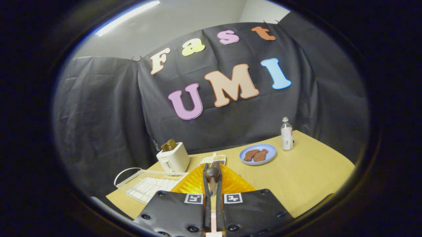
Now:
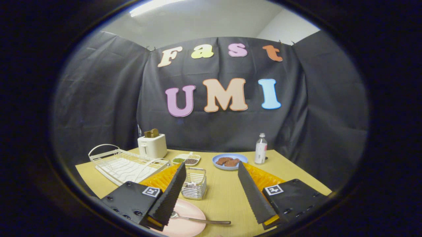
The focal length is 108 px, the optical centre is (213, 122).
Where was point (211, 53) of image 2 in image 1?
[202, 46]
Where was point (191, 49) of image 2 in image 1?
[179, 47]
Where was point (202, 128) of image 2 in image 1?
[219, 125]
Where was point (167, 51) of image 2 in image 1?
[155, 56]
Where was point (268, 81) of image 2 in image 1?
[270, 61]
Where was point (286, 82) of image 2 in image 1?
[288, 58]
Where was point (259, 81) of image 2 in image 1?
[262, 63]
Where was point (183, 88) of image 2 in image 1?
[186, 88]
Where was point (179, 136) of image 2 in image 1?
[196, 138]
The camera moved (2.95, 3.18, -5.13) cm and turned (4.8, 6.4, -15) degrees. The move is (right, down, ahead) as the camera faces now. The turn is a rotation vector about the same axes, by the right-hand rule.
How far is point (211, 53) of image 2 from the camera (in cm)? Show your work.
In image 1: (202, 46)
Lens distortion: too large to triangulate
Estimated depth ≈ 90.5 cm
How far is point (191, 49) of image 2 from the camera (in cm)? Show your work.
In image 1: (179, 47)
Lens distortion: too large to triangulate
Estimated depth ≈ 94.4 cm
